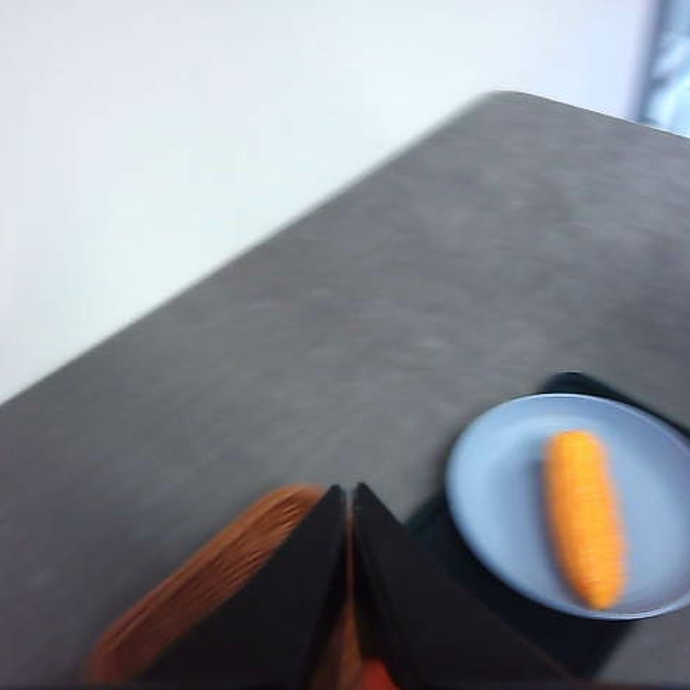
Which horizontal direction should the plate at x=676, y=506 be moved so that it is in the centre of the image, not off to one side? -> left
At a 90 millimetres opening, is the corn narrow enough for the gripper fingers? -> Yes
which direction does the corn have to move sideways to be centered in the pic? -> left
